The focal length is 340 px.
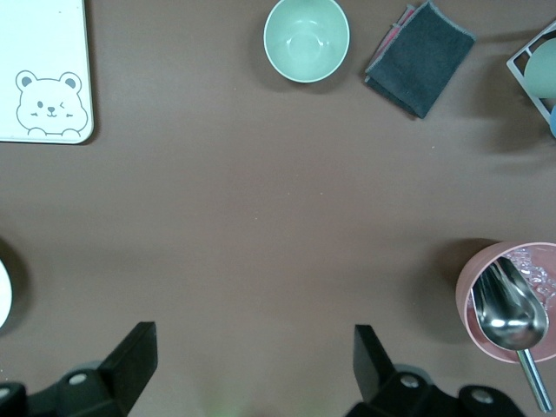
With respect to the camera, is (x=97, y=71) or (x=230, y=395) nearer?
(x=97, y=71)

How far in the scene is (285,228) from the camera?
1.849ft

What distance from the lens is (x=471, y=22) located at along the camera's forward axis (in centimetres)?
49.7

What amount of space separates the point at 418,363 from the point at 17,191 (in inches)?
29.95

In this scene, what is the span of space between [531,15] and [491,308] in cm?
44.5

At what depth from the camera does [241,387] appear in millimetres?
624

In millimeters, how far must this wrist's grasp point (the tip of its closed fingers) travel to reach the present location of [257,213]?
401

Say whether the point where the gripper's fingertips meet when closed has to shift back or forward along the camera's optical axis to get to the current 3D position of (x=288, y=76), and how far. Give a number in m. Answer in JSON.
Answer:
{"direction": "forward", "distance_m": 0.325}

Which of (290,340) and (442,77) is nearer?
(442,77)

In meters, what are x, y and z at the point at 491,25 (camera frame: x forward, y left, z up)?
(0.498, -0.315, 0.276)

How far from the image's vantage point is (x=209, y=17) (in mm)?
504

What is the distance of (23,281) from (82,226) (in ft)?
0.51

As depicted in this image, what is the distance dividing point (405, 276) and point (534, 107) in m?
0.33

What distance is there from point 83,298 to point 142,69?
1.344 feet

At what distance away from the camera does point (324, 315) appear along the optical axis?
59.2cm

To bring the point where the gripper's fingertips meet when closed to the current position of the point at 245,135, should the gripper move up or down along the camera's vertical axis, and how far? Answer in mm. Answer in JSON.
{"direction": "up", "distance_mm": 179}

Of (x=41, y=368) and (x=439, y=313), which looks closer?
(x=439, y=313)

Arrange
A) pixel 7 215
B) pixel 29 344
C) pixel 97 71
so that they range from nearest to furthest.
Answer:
pixel 97 71 → pixel 7 215 → pixel 29 344

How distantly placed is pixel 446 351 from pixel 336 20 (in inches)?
22.76

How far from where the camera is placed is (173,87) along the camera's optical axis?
52.4 centimetres

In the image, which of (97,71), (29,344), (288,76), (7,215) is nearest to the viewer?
(288,76)

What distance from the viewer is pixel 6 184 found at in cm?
56.1

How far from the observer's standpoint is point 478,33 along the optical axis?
1.641 feet

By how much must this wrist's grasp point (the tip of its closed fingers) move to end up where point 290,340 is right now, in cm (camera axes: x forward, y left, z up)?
(43.9, -2.9, -17.6)

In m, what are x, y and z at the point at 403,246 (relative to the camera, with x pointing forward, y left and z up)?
(0.565, -0.207, -0.061)

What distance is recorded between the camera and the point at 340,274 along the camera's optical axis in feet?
1.89

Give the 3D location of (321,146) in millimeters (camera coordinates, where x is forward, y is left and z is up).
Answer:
(537, -65, 101)
